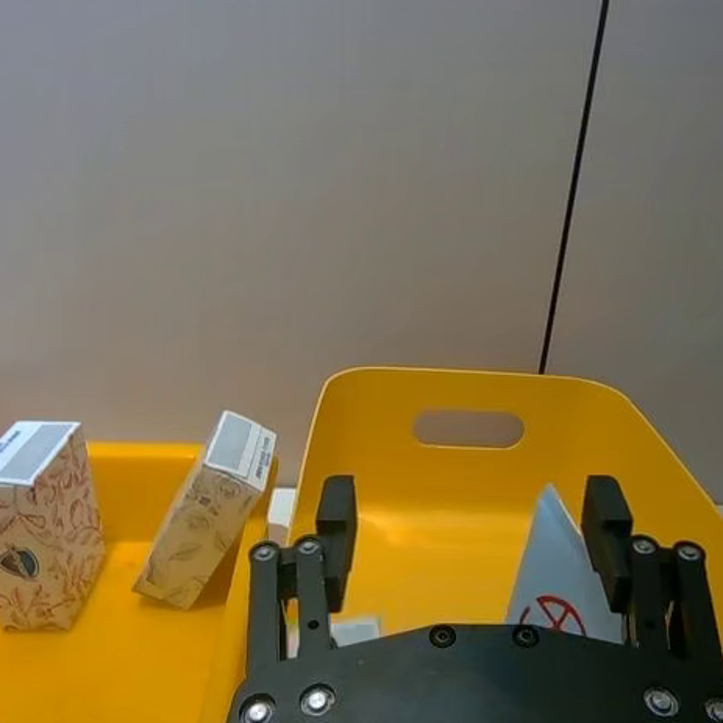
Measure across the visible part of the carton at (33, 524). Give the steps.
True size: about 11.2 cm
Endpoints: (14, 424), (53, 627)
Size in pixels = sqrt((53 - 14)^2 + (627 - 424)^2) = 207 px
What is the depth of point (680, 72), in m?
0.368
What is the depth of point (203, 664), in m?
0.328
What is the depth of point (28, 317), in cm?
41.7
